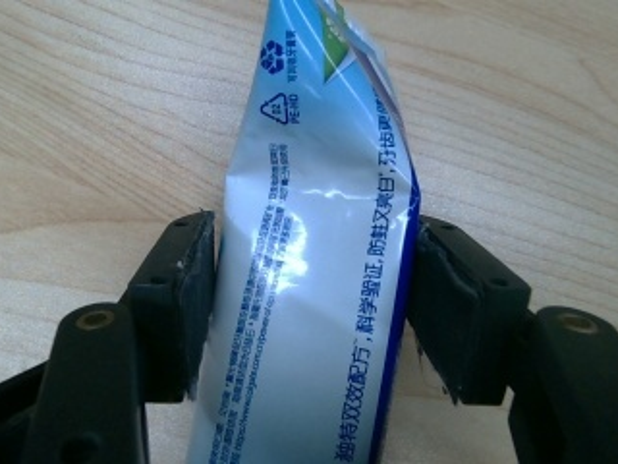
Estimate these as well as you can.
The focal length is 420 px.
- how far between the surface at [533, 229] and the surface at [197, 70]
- About 11.0cm
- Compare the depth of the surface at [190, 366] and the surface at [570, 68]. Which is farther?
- The surface at [570, 68]
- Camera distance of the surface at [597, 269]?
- About 12.8cm
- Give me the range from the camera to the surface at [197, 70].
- About 12.5cm
